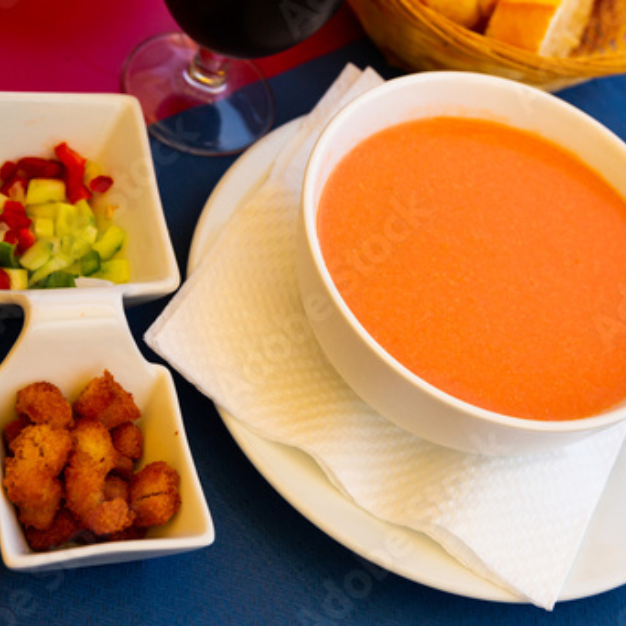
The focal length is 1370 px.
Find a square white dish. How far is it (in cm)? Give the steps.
Location: (74, 363)
Endpoints: (44, 293), (136, 557)
Apparent span = √((136 - 44)² + (557 - 293)²) = 280 px
Real span ≈ 9.3 cm
Depth = focal length × real span / apparent span = 1370 × 9.3 / 280 = 45.5 cm
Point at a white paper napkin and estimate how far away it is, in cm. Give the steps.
Location: (339, 427)
Endpoints: (207, 255), (562, 581)
Apparent span = √((562 - 207)² + (581 - 255)²) = 482 px
Real span ≈ 17.1 cm
Depth = focal length × real span / apparent span = 1370 × 17.1 / 482 = 48.6 cm
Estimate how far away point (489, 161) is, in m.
0.53
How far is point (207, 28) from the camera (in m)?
0.52
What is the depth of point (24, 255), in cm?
49.2
